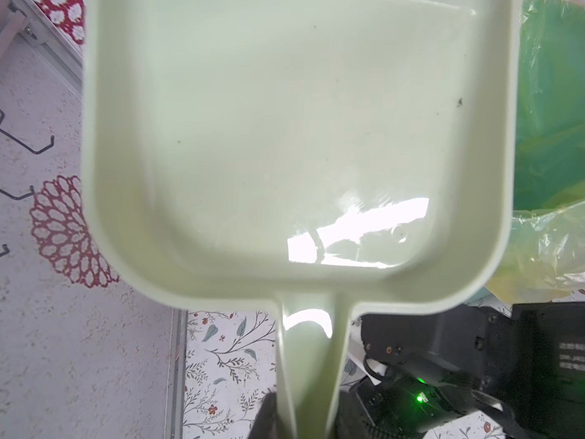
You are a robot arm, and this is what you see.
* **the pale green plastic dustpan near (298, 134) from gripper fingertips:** 86 mm
